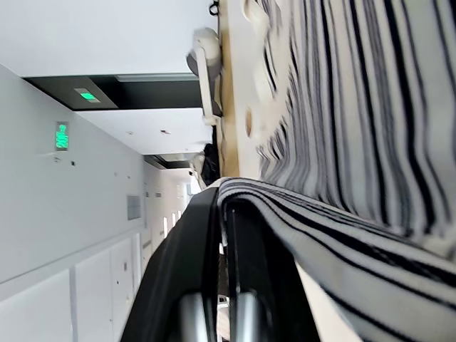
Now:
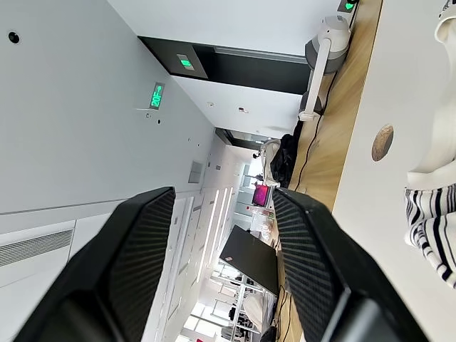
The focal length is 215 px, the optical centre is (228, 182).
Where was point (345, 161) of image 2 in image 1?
[238, 147]
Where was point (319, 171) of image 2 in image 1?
[230, 165]
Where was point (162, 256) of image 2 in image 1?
on the gripper
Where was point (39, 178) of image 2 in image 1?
out of view
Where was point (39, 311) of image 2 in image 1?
on the gripper
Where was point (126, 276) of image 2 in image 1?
on the gripper
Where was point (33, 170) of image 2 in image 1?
out of view
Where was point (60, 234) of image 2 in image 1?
out of view
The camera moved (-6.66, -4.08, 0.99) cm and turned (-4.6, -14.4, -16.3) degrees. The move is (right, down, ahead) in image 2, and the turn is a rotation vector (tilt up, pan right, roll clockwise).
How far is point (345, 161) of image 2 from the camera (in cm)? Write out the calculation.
In image 1: (238, 147)
Lens distortion: small
With the camera's turn undone = (238, 147) rotated by (4.6, 14.4, 16.3) degrees = (307, 139)
Parallax in x = 307 − 345 = -38 px
Pixels from centre = 307 − 228 = 79 px
Depth = (focal length × move right − pixels from centre × move ahead) / parallax = (215 × (-6.66) − 79 × 0.99) / (-38) = (-1431.9 − 78.21) / (-38) = -1510.11 / (-38) = 39.7 cm
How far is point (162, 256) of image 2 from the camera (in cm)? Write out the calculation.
In image 1: it moves with the camera, so can't triangulate
Depth by eye ≈ 8.7 cm
